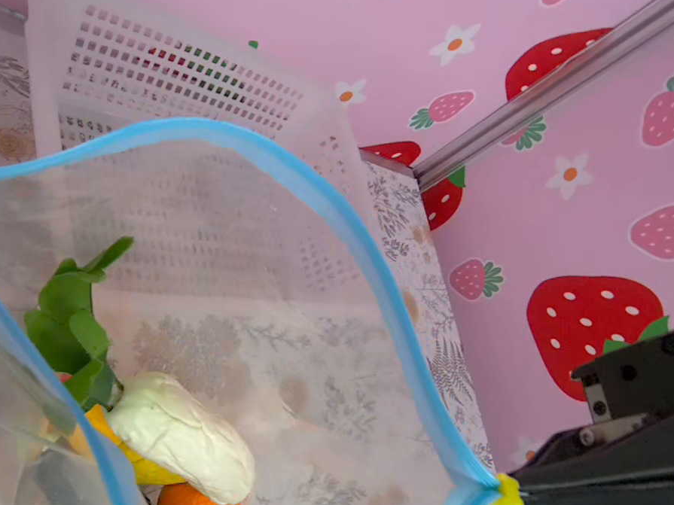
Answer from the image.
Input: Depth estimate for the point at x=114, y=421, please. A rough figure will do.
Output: about 249 mm
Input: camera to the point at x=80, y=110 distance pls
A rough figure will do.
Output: about 475 mm
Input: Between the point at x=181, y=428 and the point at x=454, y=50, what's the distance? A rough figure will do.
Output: about 636 mm
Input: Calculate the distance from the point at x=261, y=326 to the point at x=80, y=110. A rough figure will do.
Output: about 268 mm
